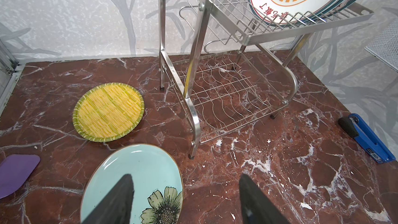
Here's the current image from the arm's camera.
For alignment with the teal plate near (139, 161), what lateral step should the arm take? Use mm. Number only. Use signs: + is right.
-115

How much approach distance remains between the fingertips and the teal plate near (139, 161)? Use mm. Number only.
214

